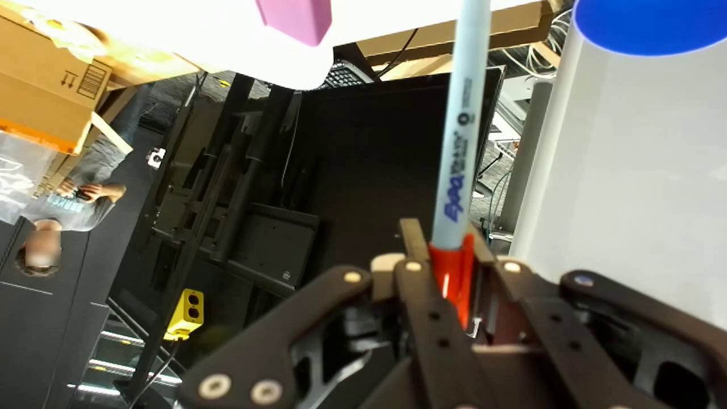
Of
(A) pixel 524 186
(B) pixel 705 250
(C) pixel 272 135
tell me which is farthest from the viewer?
(A) pixel 524 186

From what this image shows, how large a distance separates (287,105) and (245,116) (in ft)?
0.877

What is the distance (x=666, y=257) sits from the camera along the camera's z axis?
867 millimetres

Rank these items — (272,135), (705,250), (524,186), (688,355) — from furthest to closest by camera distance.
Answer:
(524,186)
(272,135)
(705,250)
(688,355)

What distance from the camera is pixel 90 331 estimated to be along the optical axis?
13.003ft

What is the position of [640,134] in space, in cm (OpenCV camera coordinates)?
(62.6, -15.8, 94.3)

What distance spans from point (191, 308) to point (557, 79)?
1.090 meters

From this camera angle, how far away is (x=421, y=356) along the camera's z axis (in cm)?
8.2

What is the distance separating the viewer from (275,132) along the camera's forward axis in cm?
107.0

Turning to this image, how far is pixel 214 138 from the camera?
1327 millimetres

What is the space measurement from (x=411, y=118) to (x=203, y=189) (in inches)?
29.56

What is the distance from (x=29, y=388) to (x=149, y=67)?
4300mm

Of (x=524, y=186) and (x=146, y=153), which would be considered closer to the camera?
(x=524, y=186)

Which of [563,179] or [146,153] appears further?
[146,153]

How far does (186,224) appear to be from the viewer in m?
1.305

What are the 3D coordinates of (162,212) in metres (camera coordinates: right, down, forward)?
(-0.783, 0.031, 1.615)

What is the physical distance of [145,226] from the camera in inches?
71.79

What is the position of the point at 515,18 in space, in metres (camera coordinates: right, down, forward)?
(0.449, -0.552, 1.235)

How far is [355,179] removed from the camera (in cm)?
88.8

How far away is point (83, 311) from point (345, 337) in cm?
472.5

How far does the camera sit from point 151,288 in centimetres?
151.4

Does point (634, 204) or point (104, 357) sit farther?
point (104, 357)

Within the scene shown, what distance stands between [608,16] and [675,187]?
0.831 m
